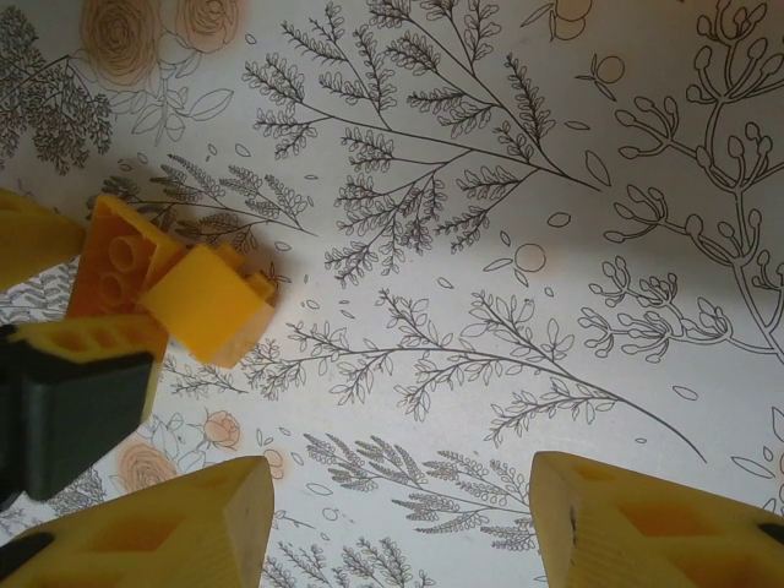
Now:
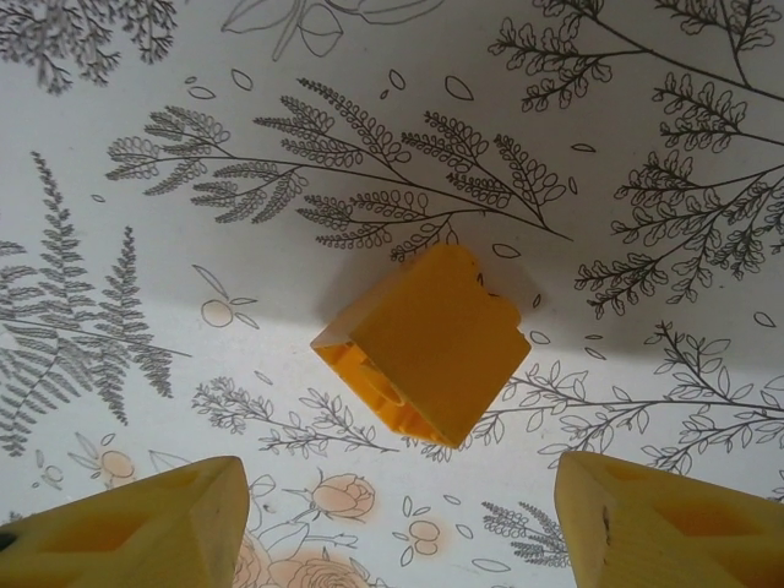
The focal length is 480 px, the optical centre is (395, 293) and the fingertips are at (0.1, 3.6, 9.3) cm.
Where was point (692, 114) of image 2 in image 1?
[365, 150]
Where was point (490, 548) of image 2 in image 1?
[316, 473]
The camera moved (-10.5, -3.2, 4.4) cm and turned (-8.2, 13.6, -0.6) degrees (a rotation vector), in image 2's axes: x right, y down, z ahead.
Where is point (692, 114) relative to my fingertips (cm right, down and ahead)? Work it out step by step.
In image 1: (365, 150)
Lens distortion: small
Without the rotation = (365, 150) rotated by (8.2, -13.6, 0.6) degrees = (243, 61)
Parallax in x = 243 - 692 = -449 px
Pixels from centre = 243 - 395 = -152 px
Depth = (focal length * move right - pixels from centre * move ahead) / parallax = (480 * (-10.5) - (-152) * 4.4) / (-449) = (-5040 - (-668.8)) / (-449) = -4371.2 / (-449) = 9.7 cm
Right of the camera = (x - centre x) * depth / focal length = (692 - 395) * 9.7 / 480 = 6.0 cm
Down from the camera = (y - centre y) * depth / focal length = (114 - 293) * 9.7 / 480 = -3.6 cm
From the fingertips = (right, down, depth) - fingertips = (6.0, -3.6, 9.7) - (0.1, 3.6, 9.3) = (5.9, -7.2, 0.4) cm
Between the fingers? no
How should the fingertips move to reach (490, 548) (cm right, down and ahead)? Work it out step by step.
In image 1: (316, 473)
Lens distortion: small
Without the rotation = (316, 473) rotated by (8.2, -13.6, 0.6) degrees = (196, 406)
Parallax in x = 196 - 490 = -294 px
Pixels from centre = 196 - 395 = -199 px
Depth = (focal length * move right - pixels from centre * move ahead) / parallax = (480 * (-10.5) - (-199) * 4.4) / (-294) = (-5040 - (-875.6)) / (-294) = -4164.4 / (-294) = 14.2 cm
Right of the camera = (x - centre x) * depth / focal length = (490 - 395) * 14.2 / 480 = 2.8 cm
Down from the camera = (y - centre y) * depth / focal length = (548 - 293) * 14.2 / 480 = 7.5 cm
From the fingertips = (right, down, depth) - fingertips = (2.8, 7.5, 14.2) - (0.1, 3.6, 9.3) = (2.7, 3.9, 4.9) cm
Between the fingers? no
